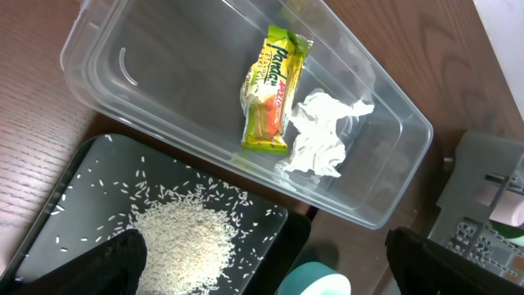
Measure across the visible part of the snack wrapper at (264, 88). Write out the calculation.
Actual size ≈ 5.2 cm
Edges: (243, 83), (293, 95)
Size in the image = √((293 - 243)² + (95 - 83)²) = 51 px
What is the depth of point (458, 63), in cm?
46.9
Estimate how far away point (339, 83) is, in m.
0.324
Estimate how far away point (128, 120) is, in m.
0.233
